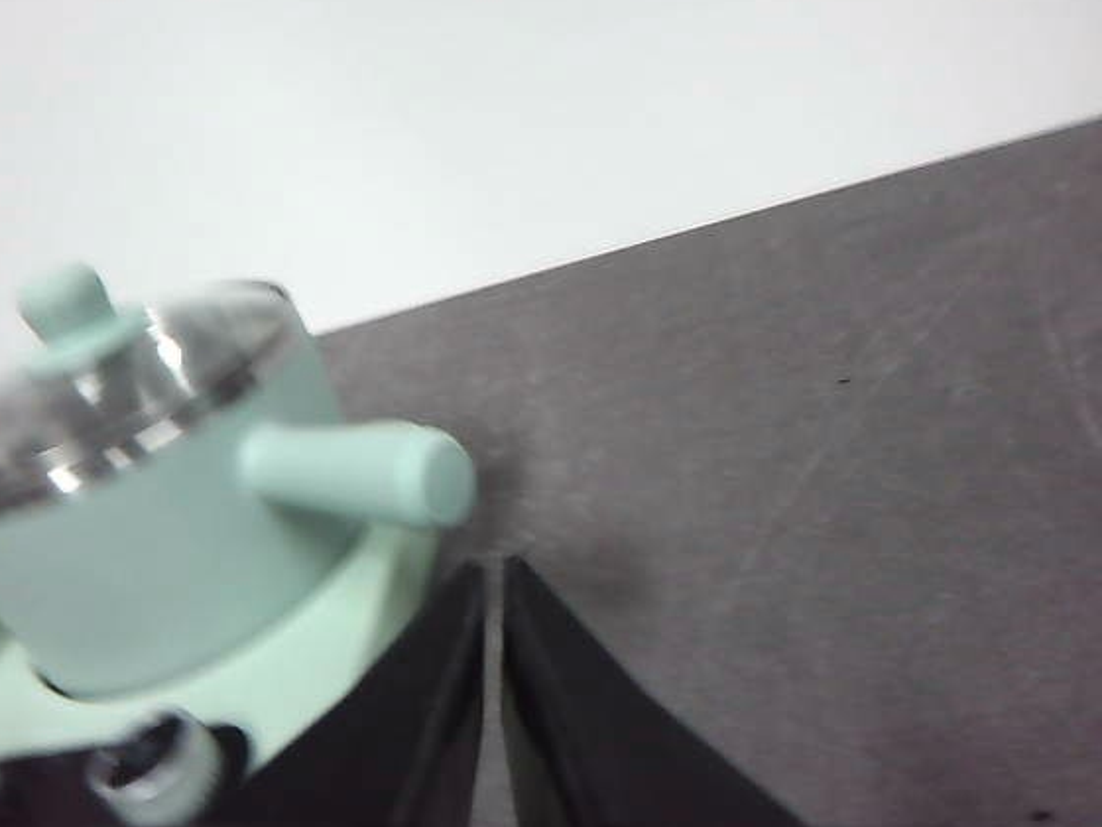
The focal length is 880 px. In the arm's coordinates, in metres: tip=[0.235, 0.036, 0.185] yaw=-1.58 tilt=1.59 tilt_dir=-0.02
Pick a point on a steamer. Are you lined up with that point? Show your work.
Steamer: at (140, 518)
Where the gripper would land if lowered straight down: below the image
Gap right in the image ≈ -0.137 m
Gap up in the image ≈ 0.159 m
Image right, in the arm's axes = (cos(yaw), sin(yaw)) = (cos(-1.58), sin(-1.58)) = (-0.009, -1.000)
Image up, in the arm's axes = (-sin(yaw), cos(yaw)) = (1.000, -0.009)
Move = gap right × image right + gap up × image up = -0.137 × (-0.009, -1.000) + 0.159 × (1.000, -0.009) = (0.160, 0.136) m
Target = tip + move = (0.235, 0.036) + (0.160, 0.136) = (0.395, 0.172) m
Distance to move = √(0.160² + 0.136²) = 0.210 m
Lined up (within 0.02 m)? 0.210 ≥ 0.02, so no
